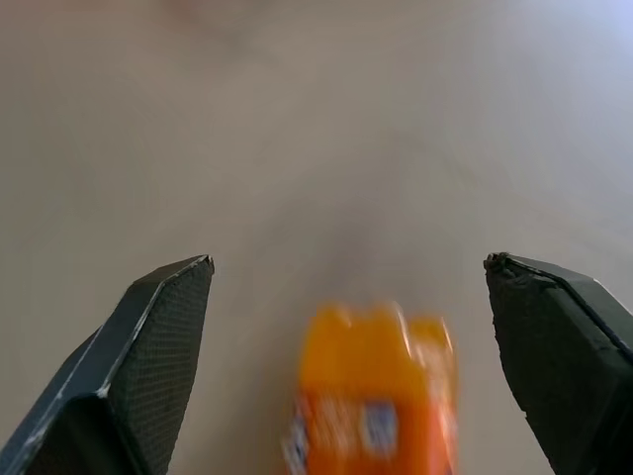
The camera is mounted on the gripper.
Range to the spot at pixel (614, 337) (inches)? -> 2.4
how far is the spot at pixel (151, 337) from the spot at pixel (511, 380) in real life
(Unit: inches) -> 3.0
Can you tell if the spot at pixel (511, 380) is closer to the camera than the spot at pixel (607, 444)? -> no
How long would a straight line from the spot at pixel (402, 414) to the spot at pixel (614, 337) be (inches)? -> 3.1
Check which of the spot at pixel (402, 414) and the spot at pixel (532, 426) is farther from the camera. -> spot at pixel (402, 414)
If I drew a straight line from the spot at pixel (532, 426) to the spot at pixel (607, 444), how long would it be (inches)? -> 0.7
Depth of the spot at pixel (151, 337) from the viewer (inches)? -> 2.6
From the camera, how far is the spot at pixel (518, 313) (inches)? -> 3.3
